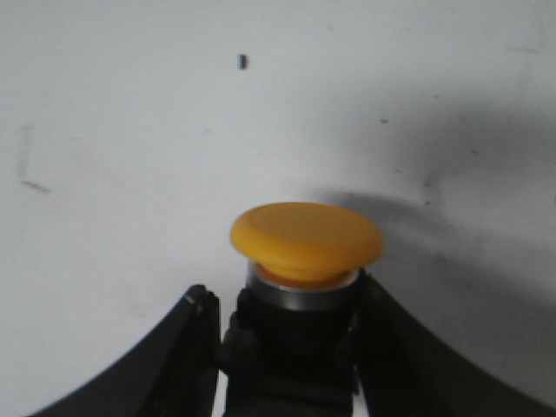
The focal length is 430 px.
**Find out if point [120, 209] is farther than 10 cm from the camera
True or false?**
True.

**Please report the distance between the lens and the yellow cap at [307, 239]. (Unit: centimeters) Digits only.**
10.0

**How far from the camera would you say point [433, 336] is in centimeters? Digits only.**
8.2

